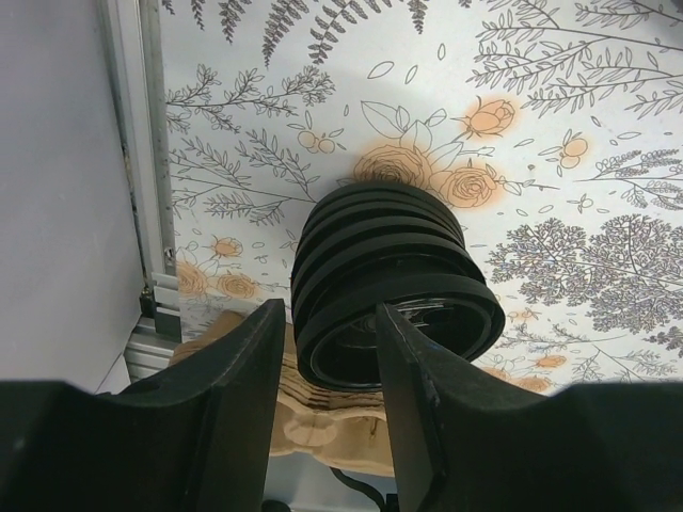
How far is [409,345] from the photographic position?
100 millimetres

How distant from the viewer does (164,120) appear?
0.716 feet

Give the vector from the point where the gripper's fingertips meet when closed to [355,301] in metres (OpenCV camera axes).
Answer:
(0.010, -0.003, 0.002)

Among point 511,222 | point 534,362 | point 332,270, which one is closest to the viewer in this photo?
point 332,270

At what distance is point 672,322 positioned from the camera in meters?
0.279

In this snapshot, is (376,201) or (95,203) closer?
(376,201)

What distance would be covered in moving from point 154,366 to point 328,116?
32.3cm

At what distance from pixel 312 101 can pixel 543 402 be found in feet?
0.601

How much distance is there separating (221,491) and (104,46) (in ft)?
0.787

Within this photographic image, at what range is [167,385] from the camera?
0.074m

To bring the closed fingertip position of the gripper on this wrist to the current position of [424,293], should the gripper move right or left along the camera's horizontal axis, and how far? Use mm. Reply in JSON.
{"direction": "right", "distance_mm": 34}

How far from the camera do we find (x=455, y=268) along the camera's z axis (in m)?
0.165

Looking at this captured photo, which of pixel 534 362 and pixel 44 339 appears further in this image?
pixel 534 362

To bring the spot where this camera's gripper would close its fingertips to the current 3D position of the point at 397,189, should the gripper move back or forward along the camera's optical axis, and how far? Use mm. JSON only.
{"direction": "forward", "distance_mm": 53}

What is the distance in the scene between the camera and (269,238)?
0.867ft

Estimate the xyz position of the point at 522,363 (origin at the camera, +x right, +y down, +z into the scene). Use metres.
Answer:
(0.152, 0.083, 0.333)

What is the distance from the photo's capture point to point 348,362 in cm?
19.6

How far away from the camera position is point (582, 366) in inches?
12.89

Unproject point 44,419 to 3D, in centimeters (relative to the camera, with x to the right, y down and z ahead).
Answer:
(-2.2, 1.2, 3.2)

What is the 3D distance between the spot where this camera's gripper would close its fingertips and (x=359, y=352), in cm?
5.7

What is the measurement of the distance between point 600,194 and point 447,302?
0.402 ft

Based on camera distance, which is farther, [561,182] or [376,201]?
[561,182]

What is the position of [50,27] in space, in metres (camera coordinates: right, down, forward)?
(-0.125, -0.103, 0.183)

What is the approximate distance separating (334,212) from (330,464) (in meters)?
0.230

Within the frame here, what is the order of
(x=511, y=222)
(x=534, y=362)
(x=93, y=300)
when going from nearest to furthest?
(x=511, y=222)
(x=93, y=300)
(x=534, y=362)

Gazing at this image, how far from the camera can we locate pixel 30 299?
223 millimetres

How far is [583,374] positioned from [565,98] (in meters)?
0.247
